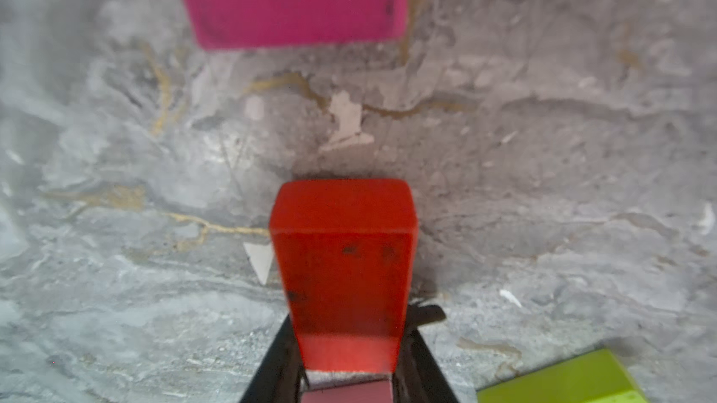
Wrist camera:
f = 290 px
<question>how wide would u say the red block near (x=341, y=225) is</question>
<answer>27 millimetres.</answer>
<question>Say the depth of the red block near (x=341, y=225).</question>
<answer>53 millimetres.</answer>
